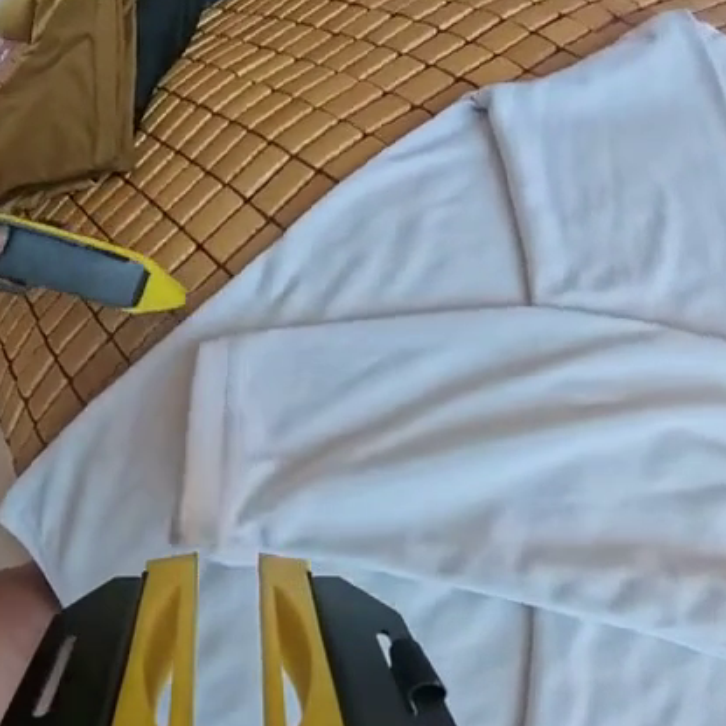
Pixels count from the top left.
Give the depth of pixel (303,501) relative to the camera.
Answer:
201 millimetres
I'd like the distance from the camera to pixel (403,235).
Answer:
245 millimetres
Pixel (56,452) is how far from the camera?
Answer:
246 millimetres
Pixel (233,226) — depth?
Answer:
274 millimetres
depth of pixel (649,383)
Answer:
194 millimetres
Tell me the distance from the viewpoint to pixel (289,467).
Answer:
208 millimetres
What's the depth of pixel (628,588) in this frame?
Answer:
162 millimetres
Measure how far pixel (649,383) and pixel (233,226) are from each other.
Answer:
216 millimetres
